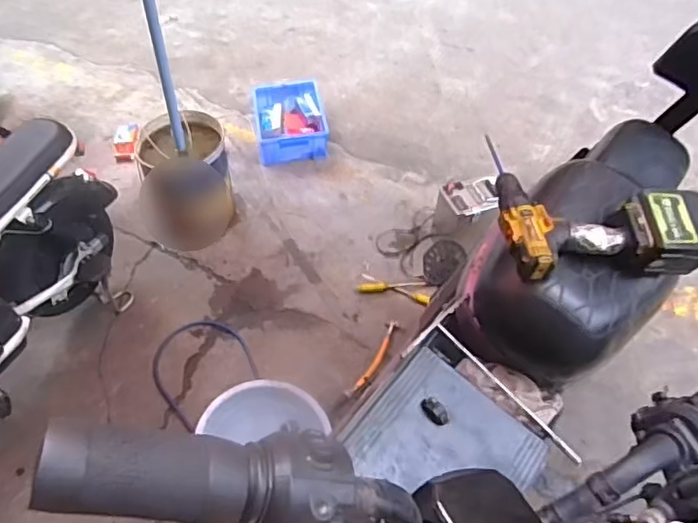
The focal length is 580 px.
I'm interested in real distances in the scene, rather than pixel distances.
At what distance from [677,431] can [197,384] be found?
1.26 meters

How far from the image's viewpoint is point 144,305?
1.69 m

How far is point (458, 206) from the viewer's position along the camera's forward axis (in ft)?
5.65

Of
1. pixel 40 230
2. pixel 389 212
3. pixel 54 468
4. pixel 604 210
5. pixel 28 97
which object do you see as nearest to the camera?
pixel 54 468

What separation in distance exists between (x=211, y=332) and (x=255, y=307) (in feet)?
0.52

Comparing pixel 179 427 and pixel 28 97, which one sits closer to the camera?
pixel 179 427

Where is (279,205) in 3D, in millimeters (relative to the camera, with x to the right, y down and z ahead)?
(-245, -190, 1966)

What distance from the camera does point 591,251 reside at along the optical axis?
888 millimetres

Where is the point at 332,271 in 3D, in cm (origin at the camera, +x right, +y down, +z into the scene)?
(-6.0, 3.4, 182.5)

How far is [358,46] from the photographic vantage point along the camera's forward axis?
2479mm

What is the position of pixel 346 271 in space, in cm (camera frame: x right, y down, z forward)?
(-1.6, 3.4, 182.8)

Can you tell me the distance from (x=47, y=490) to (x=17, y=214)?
1.18 metres

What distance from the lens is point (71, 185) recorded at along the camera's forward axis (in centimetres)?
144.3

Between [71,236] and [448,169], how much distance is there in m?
1.25

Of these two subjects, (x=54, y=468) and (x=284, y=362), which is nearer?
(x=54, y=468)

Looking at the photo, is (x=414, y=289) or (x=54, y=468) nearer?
(x=54, y=468)

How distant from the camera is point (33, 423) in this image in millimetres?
1403

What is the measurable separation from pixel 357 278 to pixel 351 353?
0.27 meters

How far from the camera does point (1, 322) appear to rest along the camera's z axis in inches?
50.58

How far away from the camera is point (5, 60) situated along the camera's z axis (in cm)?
237.9

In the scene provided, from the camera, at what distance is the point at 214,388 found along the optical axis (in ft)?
5.14

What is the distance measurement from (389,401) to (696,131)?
5.831ft

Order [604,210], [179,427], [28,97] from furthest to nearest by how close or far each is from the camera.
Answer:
1. [28,97]
2. [179,427]
3. [604,210]
